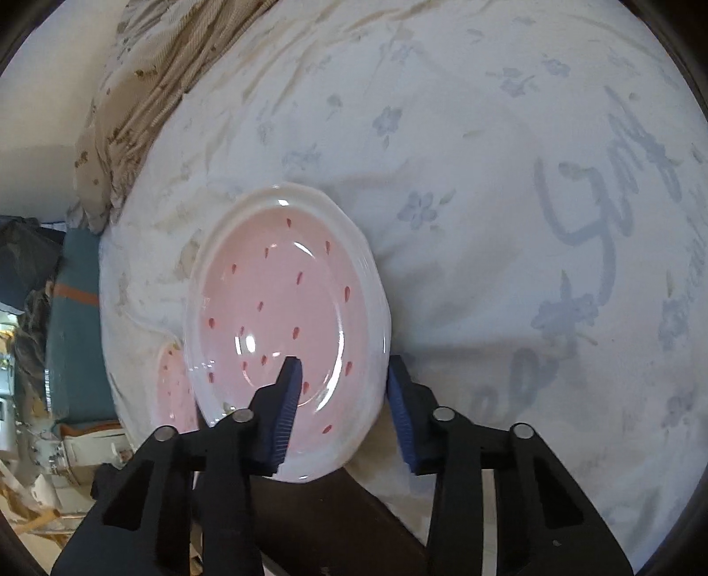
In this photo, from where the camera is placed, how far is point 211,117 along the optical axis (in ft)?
0.959

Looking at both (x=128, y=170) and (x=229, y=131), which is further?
(x=128, y=170)

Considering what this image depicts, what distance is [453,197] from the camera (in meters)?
0.121

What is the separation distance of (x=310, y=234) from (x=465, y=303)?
4.00 inches

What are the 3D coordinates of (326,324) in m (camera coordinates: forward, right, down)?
(0.163, -0.010, 0.017)

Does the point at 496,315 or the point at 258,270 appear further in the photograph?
the point at 258,270

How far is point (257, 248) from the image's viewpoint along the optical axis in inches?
7.90

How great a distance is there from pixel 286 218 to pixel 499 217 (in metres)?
0.132

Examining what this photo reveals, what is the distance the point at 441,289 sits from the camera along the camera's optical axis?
122mm

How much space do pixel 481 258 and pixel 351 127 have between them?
0.123 meters

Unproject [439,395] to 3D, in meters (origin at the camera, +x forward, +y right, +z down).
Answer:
(0.118, 0.046, 0.048)

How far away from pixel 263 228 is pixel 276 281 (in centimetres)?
4.2

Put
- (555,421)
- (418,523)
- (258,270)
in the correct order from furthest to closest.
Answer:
(258,270)
(418,523)
(555,421)

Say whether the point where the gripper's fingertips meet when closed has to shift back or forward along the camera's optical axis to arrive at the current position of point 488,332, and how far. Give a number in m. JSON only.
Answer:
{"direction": "back", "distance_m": 0.022}

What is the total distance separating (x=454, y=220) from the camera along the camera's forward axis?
12.0 centimetres

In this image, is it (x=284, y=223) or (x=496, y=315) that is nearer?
(x=496, y=315)

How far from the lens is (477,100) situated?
114 mm

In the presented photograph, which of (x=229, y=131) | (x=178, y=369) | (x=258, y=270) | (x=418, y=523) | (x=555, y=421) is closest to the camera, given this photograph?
(x=555, y=421)

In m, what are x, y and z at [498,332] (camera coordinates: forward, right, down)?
(0.104, 0.067, 0.016)

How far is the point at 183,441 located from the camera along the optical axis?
6.7cm

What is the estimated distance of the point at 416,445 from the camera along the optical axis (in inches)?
2.70

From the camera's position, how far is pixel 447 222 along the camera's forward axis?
12.2 cm

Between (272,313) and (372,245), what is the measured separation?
0.297 ft

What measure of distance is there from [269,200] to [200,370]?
0.155m

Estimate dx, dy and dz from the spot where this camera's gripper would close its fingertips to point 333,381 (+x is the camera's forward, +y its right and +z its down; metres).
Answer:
(0.029, -0.007, 0.015)

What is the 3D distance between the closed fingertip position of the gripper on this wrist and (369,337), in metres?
0.023

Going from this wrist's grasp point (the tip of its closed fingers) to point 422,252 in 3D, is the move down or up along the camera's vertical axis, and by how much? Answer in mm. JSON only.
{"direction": "up", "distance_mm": 57}
